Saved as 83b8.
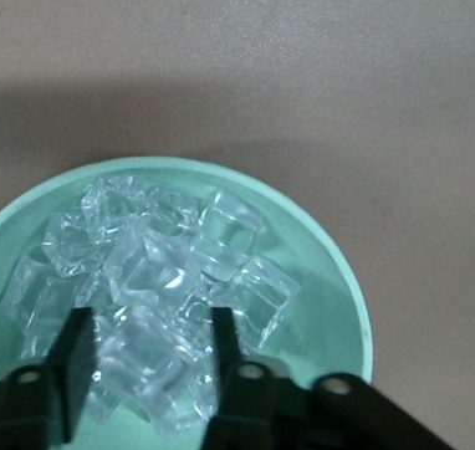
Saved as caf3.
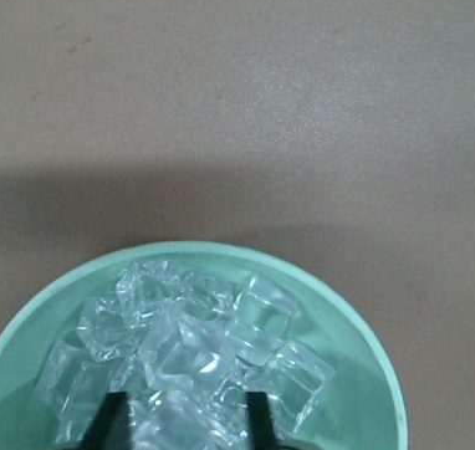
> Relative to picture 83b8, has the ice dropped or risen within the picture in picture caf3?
Dropped.
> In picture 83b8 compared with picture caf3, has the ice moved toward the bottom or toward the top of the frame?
Toward the top.
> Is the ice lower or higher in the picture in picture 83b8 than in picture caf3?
Higher.
